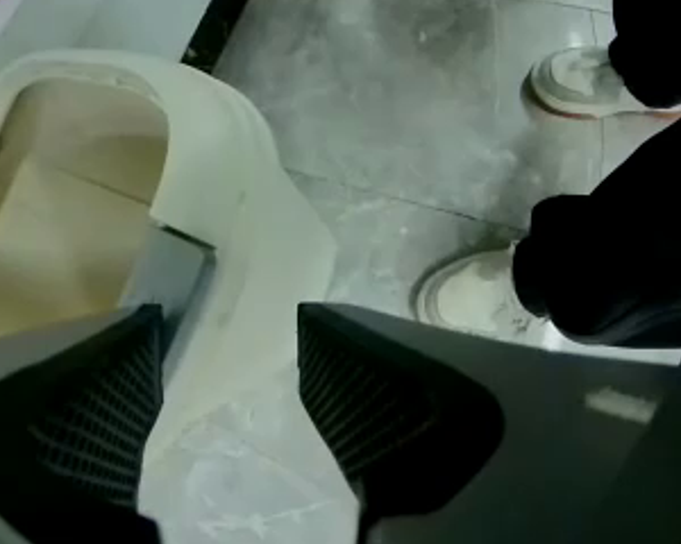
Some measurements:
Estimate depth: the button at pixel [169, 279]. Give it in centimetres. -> 10.3 cm
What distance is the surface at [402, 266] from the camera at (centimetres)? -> 50.0 cm
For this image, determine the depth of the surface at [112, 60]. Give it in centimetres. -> 12.7 cm
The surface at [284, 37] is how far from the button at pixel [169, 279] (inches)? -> 25.4 in
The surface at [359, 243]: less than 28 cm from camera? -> nope
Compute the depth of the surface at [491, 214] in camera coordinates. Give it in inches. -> 19.2 in
